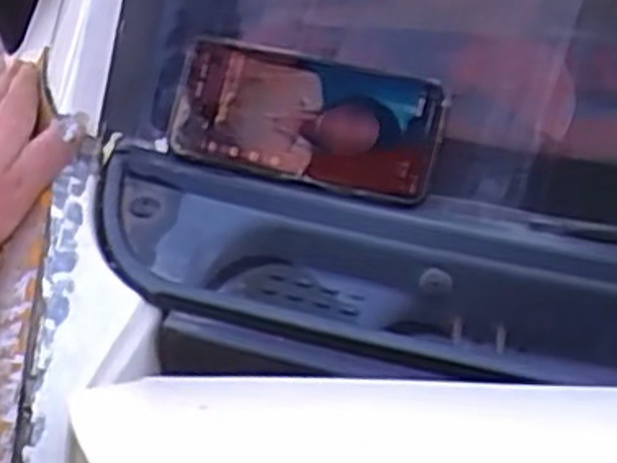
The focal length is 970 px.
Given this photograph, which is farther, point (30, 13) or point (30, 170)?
point (30, 13)

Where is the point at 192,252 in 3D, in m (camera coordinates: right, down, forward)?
(-0.066, 0.012, 0.549)

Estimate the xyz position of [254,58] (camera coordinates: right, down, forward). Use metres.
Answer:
(-0.033, -0.105, 0.587)

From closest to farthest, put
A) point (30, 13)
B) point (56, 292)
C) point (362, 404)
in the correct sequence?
point (362, 404) → point (56, 292) → point (30, 13)

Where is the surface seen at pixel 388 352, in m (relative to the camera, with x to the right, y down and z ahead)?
(0.041, 0.062, 0.502)

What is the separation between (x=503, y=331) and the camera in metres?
0.550

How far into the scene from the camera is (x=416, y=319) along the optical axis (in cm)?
55.6

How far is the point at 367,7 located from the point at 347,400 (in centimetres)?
102.8

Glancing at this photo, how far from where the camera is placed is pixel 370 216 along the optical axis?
564 mm

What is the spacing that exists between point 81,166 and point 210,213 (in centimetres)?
9.1

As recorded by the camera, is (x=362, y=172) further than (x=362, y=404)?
Yes

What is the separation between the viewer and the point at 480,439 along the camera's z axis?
17.79 inches

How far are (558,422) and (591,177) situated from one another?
16.9 centimetres

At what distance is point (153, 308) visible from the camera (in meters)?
0.525

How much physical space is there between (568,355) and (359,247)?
0.428ft

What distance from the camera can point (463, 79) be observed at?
1292 millimetres

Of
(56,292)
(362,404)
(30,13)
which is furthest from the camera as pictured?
(30,13)

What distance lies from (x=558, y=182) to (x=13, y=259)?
31.3cm

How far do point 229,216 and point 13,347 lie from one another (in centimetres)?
15.0

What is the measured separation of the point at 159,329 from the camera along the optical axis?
1.715 feet

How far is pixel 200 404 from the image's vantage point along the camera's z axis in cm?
47.5

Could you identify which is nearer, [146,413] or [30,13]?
[146,413]

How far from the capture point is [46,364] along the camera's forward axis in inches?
19.30
